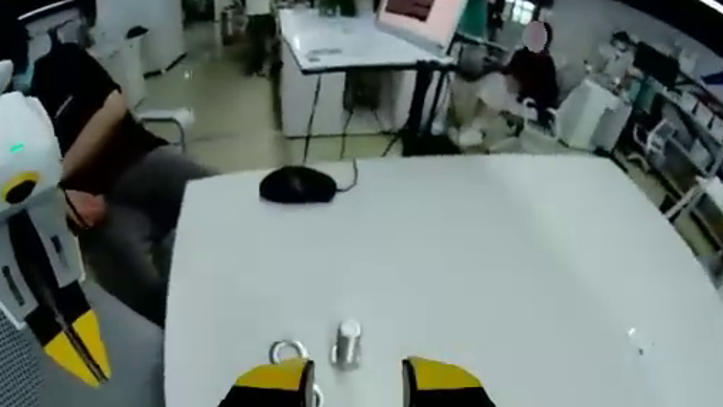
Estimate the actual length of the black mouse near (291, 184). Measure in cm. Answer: 12 centimeters
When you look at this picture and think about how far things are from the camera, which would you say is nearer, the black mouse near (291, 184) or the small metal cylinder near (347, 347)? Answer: The small metal cylinder
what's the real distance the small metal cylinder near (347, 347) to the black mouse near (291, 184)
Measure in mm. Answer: 265 millimeters
